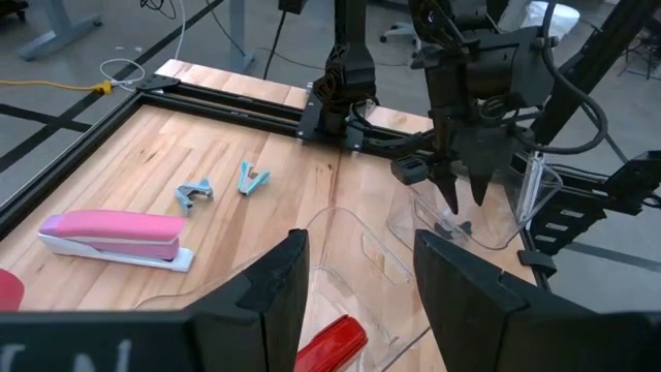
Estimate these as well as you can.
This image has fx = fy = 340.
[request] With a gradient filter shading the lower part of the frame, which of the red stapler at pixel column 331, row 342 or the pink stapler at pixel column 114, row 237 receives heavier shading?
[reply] the red stapler
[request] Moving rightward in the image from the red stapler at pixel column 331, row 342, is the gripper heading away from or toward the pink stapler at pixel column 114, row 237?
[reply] away from
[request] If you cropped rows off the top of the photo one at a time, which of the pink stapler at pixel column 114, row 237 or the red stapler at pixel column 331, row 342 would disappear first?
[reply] the pink stapler
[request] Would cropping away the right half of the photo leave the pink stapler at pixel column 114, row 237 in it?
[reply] yes
